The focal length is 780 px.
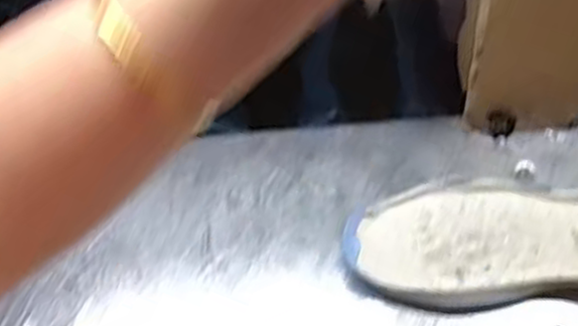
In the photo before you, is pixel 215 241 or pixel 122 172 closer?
pixel 122 172

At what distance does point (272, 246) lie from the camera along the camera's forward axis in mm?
624

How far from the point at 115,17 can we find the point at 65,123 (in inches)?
1.58

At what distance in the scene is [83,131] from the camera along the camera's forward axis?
0.272m

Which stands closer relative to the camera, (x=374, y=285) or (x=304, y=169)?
(x=374, y=285)

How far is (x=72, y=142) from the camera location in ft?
0.896

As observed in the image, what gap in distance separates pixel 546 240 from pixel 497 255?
0.042 metres

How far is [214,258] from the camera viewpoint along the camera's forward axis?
24.56 inches

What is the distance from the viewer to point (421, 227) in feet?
1.993

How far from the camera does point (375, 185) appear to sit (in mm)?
647

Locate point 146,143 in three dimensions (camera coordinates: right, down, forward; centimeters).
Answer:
(-5.2, -0.7, 28.7)

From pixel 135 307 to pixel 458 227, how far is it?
0.845 feet

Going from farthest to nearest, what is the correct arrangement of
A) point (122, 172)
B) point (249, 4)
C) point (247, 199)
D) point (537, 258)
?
point (247, 199)
point (537, 258)
point (122, 172)
point (249, 4)

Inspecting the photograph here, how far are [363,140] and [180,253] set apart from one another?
0.181 metres

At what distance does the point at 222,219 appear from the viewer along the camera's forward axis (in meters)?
0.639

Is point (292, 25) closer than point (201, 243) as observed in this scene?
Yes

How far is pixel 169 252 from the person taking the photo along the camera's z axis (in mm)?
629

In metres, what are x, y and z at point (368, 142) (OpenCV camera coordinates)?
(0.069, -0.018, 0.668)

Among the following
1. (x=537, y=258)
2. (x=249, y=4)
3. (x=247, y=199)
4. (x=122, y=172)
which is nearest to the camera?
(x=249, y=4)

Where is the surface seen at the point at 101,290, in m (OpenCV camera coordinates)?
(-0.144, 0.098, 0.617)

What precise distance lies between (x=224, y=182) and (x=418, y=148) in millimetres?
168

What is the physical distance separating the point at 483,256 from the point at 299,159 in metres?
0.176

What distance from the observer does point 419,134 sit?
2.204ft
